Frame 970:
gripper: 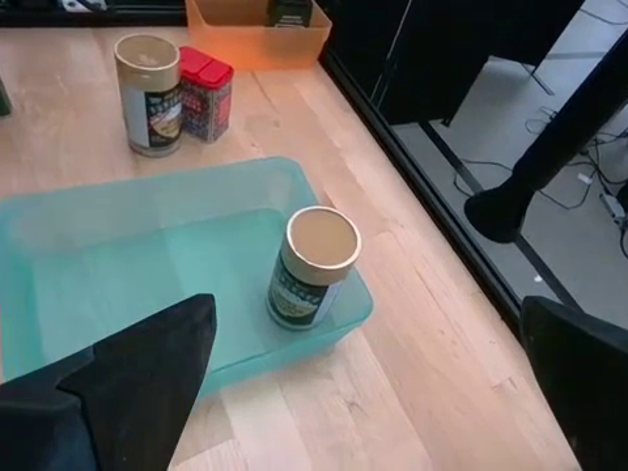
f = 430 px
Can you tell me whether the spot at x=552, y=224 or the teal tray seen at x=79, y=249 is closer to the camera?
teal tray seen at x=79, y=249

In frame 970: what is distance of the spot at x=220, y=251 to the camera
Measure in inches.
16.5

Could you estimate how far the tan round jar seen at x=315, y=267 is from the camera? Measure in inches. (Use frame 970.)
11.9

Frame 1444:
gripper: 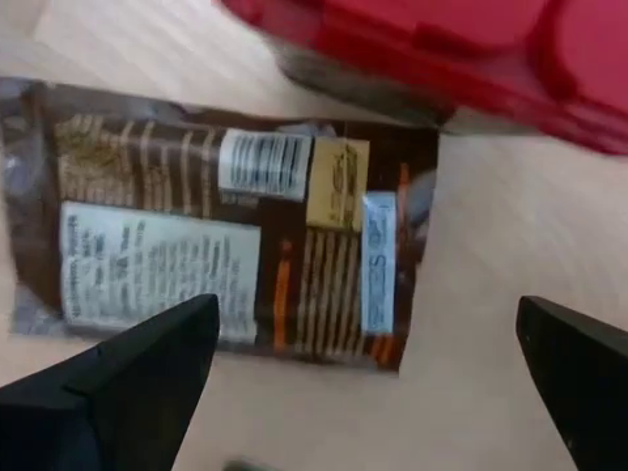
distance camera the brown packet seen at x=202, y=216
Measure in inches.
5.0

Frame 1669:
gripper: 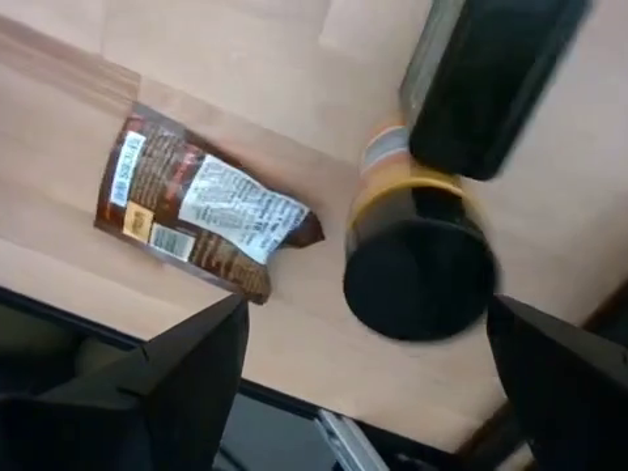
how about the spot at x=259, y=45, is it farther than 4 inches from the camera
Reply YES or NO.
YES

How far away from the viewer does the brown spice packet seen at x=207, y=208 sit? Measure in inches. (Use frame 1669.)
9.0

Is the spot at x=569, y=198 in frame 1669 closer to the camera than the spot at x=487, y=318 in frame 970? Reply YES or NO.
YES

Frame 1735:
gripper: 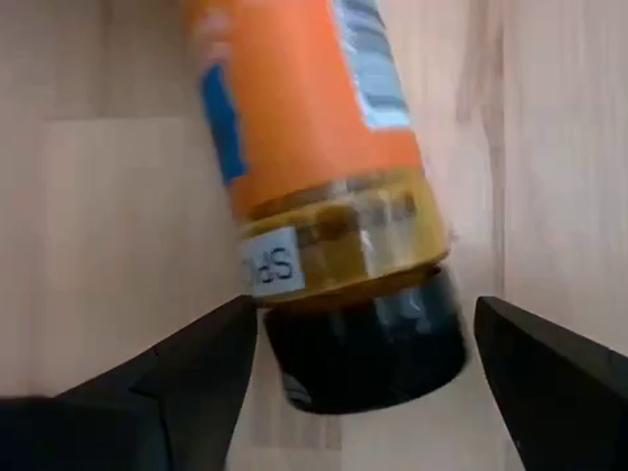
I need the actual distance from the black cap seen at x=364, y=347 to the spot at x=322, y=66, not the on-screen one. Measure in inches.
2.2

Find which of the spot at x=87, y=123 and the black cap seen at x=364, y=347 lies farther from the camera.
spot at x=87, y=123

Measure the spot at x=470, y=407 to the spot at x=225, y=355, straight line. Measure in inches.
3.1

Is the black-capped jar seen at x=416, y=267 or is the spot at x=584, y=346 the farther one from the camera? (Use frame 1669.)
black-capped jar seen at x=416, y=267

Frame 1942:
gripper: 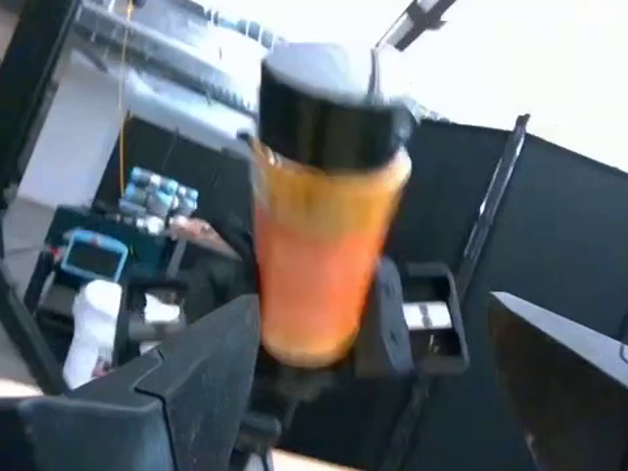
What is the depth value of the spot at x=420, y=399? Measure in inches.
48.8

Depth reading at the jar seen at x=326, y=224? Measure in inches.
5.6

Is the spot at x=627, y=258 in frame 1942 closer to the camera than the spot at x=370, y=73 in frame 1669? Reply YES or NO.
NO

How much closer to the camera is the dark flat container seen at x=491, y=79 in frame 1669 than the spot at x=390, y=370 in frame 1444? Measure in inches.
1.1

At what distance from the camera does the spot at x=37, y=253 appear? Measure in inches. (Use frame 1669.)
11.1

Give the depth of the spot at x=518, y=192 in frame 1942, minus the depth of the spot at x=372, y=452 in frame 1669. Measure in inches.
36.6

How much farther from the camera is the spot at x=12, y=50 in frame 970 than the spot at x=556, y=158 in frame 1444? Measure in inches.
15.6

